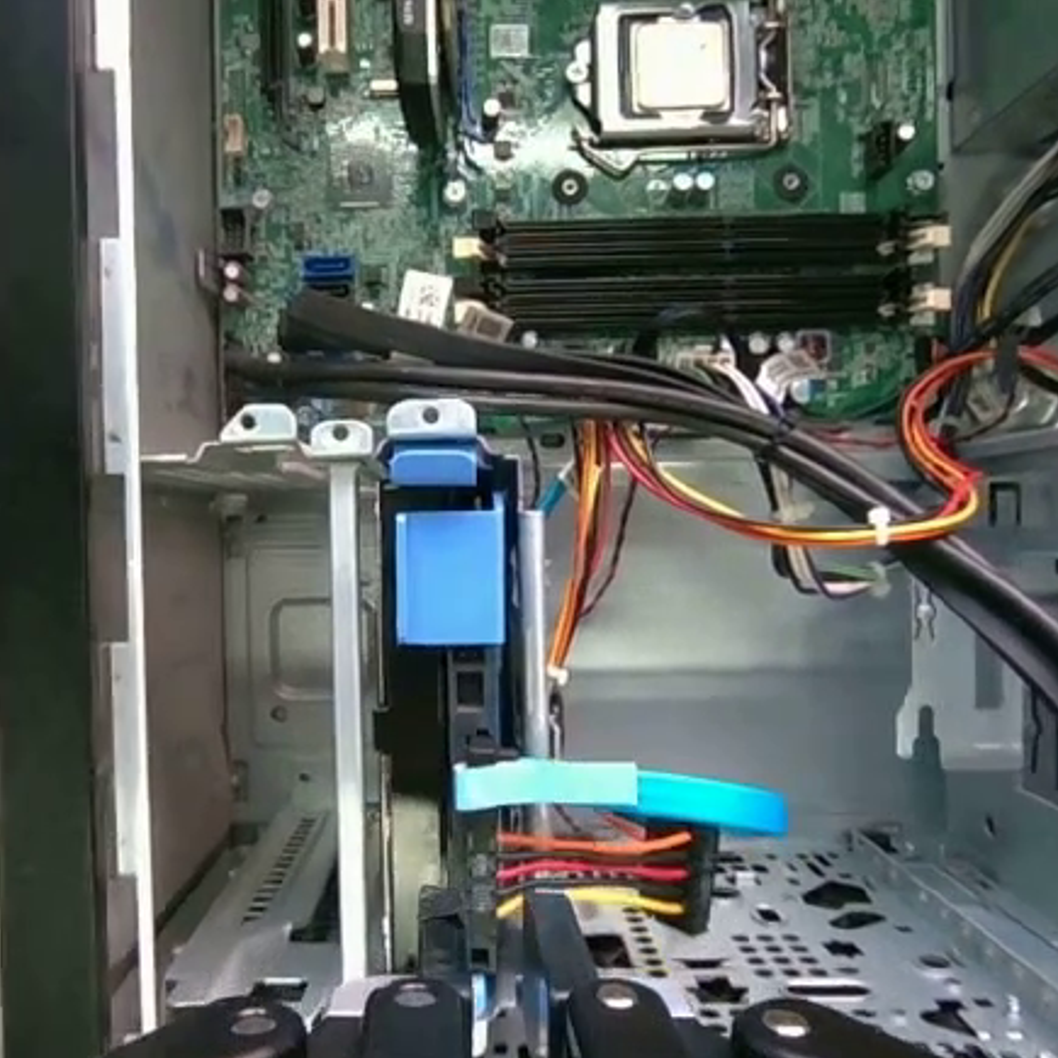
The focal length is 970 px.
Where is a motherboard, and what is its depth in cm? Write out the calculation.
Position in the image: (667, 156)
Opposite edges: (222, 187), (940, 187)
Size in the image = 940 - 222 = 718 px
Actual size ~ 24.3 cm
Depth = focal length * actual size / size in the image = 970 * 24.3 / 718 = 32.8 cm
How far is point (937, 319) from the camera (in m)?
0.32
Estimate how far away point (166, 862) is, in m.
0.25
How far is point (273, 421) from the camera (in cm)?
18.8
